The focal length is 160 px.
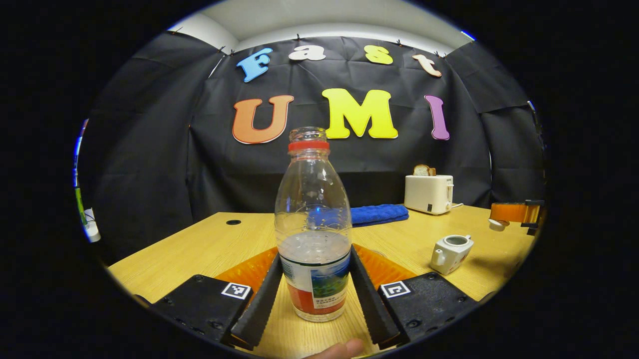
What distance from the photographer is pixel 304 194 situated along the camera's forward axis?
3.96 inches

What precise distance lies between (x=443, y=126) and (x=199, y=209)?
4.433 ft

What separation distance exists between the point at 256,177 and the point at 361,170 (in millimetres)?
442

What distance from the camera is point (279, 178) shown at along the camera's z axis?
0.644m

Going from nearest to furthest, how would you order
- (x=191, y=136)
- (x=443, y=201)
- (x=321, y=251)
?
(x=321, y=251) < (x=443, y=201) < (x=191, y=136)

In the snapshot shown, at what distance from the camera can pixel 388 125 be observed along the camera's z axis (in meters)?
0.661

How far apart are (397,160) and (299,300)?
0.723 metres

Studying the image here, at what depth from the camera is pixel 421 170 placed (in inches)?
21.52

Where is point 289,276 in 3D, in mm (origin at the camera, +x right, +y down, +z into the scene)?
(-23, 83, 105)

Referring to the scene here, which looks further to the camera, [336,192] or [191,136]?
[191,136]

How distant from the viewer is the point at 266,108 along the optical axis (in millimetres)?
644

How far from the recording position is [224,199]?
62.5cm

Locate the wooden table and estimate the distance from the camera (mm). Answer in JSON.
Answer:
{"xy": [209, 244], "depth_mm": 286}

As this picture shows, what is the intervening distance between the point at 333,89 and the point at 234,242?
0.802 meters

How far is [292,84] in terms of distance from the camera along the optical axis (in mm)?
659

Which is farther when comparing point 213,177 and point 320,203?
point 213,177

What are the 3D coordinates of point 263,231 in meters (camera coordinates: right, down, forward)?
(-0.155, 0.153, 0.415)

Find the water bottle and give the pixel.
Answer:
[313,234]

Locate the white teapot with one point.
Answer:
[450,253]

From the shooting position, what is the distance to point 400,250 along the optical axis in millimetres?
262
